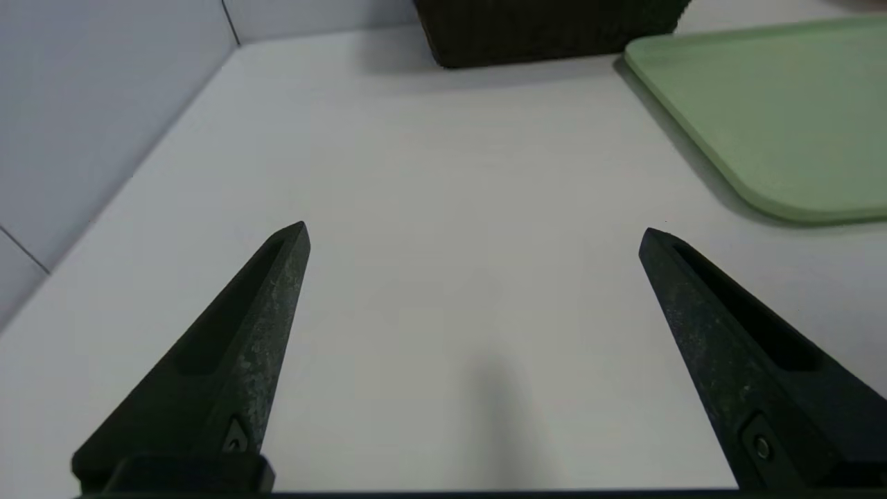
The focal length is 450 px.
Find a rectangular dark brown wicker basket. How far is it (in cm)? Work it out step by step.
Position in the image: (481, 32)
Edge pixels: (426, 33), (664, 33)
Apparent span = 664 − 426 = 238 px
Real span ≈ 22.6 cm
Distance = focal length × real span / apparent span = 450 × 22.6 / 238 = 42.7 cm
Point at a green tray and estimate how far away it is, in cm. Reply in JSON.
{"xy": [771, 92], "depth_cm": 35.3}
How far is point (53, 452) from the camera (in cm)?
19.8
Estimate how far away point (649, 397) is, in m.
0.18
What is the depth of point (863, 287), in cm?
21.3
